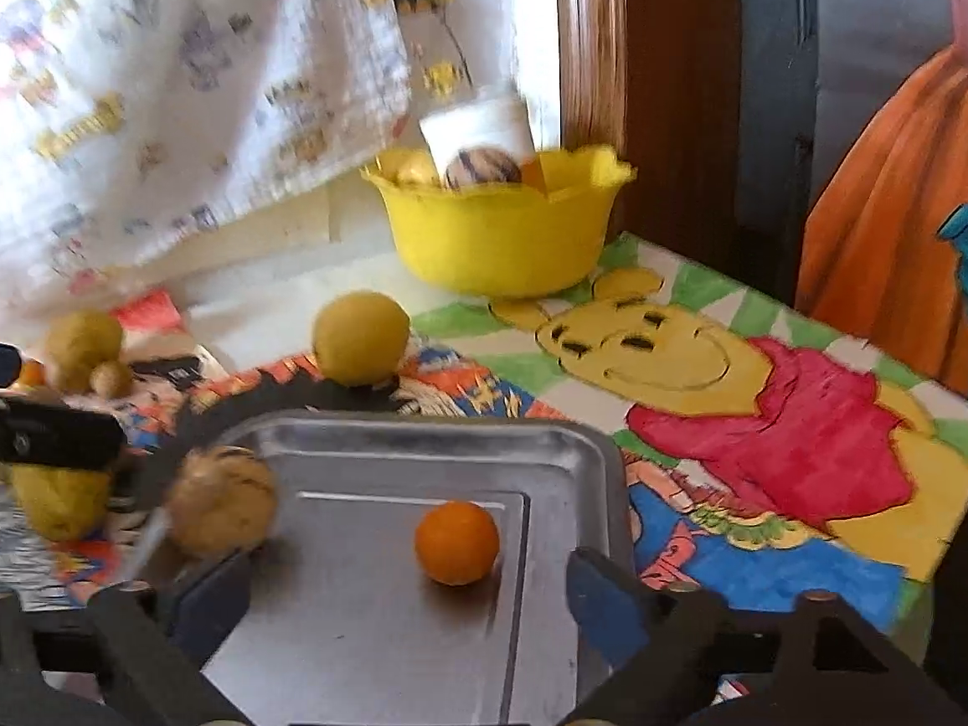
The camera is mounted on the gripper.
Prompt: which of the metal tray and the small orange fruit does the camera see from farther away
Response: the metal tray

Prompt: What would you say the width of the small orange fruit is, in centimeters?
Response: 3.3 cm

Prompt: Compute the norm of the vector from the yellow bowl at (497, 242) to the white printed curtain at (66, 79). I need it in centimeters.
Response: 32.2 cm

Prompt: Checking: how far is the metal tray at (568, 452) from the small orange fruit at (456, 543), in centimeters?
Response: 9.4 cm

